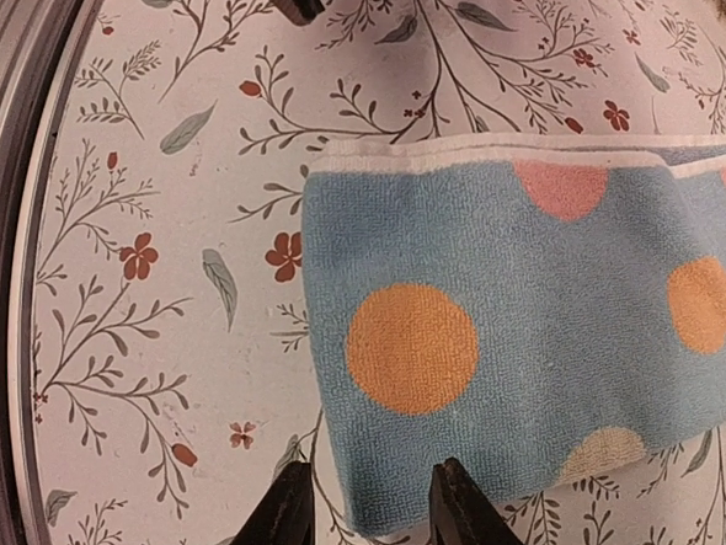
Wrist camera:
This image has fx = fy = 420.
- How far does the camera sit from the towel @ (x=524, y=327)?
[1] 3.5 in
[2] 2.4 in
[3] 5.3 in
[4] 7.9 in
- [3]
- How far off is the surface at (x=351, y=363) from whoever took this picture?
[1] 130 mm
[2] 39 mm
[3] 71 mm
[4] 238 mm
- [1]
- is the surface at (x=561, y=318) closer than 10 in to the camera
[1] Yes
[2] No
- [1]
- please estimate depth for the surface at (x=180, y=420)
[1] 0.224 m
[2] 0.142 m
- [2]
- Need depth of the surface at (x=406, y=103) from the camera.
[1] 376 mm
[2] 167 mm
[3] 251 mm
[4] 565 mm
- [2]
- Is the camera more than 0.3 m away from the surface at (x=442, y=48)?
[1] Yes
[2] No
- [2]
